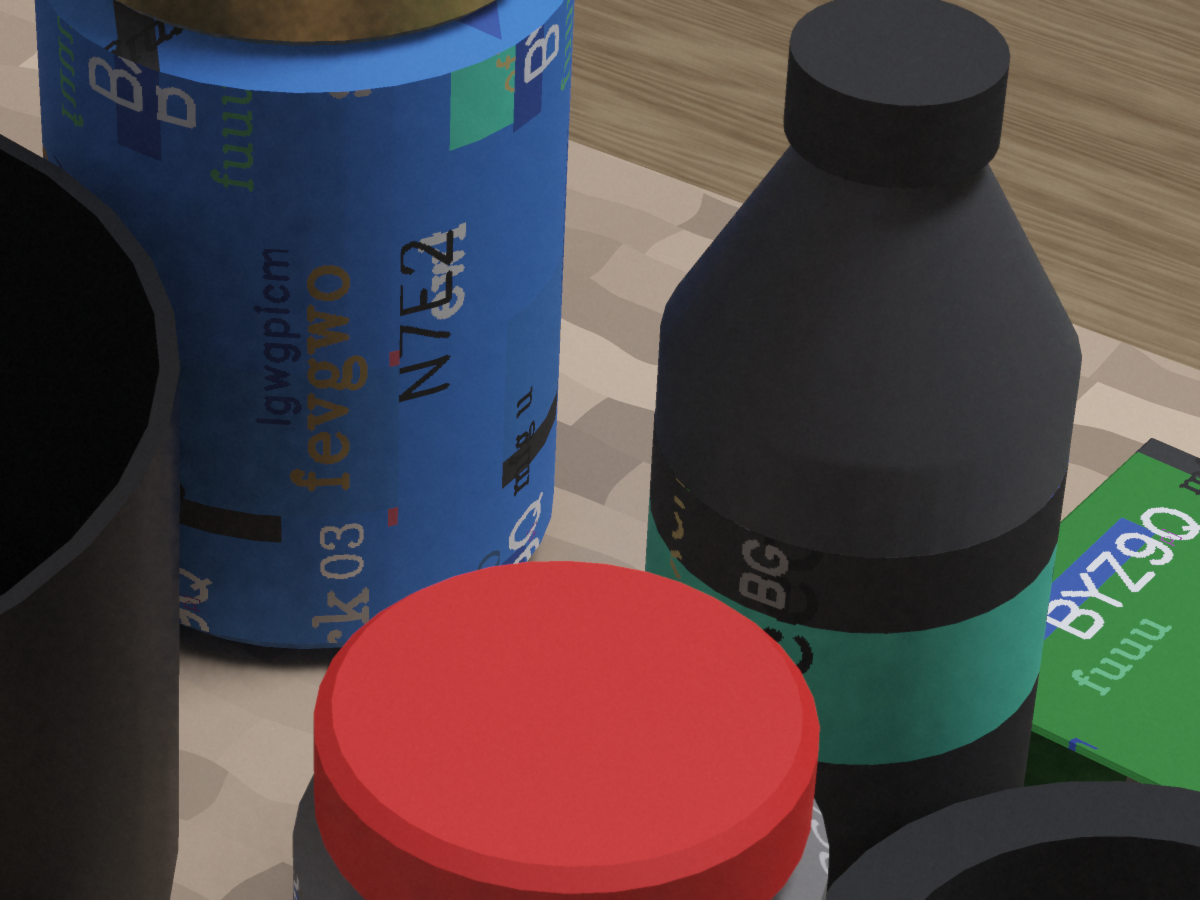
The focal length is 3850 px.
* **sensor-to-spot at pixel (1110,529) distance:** 66.5 centimeters.
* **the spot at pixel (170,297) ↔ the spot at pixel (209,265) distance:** 1.1 centimeters.
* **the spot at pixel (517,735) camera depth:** 42.1 centimeters.
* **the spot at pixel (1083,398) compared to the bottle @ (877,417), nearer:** The bottle @ (877,417).
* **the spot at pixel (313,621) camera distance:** 65.4 centimeters.
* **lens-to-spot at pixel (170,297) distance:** 61.9 centimeters.
